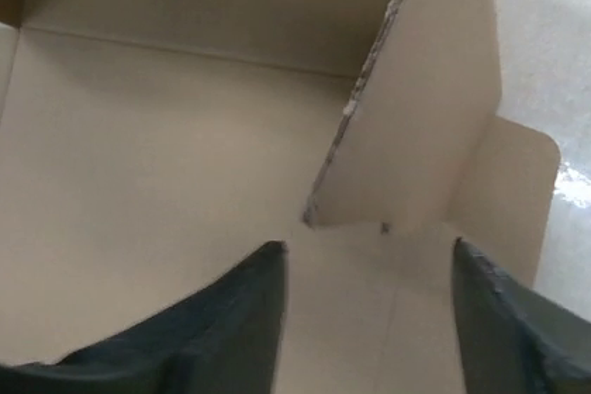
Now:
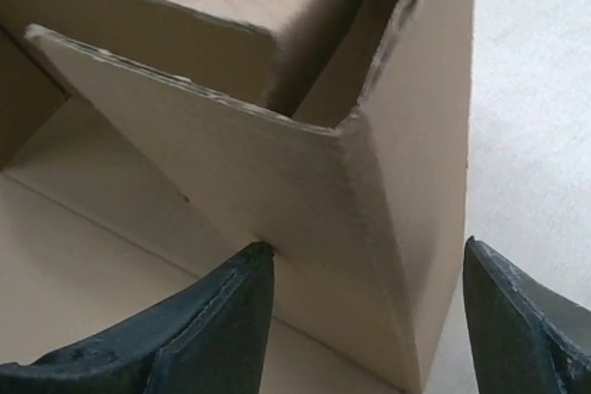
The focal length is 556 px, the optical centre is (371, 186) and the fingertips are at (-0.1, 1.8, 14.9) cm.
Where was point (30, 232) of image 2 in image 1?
[85, 73]
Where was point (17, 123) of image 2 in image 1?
out of view
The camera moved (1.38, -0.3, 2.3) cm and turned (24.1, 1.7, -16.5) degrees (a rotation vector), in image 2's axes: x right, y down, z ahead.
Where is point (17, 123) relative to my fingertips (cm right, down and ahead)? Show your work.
In image 1: out of view, so can't triangulate
Estimated depth ≈ 30.8 cm
Right of the camera ≈ -19.9 cm
Down from the camera ≈ -3.5 cm
From the fingertips = (right, down, depth) - fingertips = (-19.9, -3.5, 30.8) - (-0.1, 1.8, 14.9) = (-19.8, -5.3, 15.9) cm
Between the fingers? no
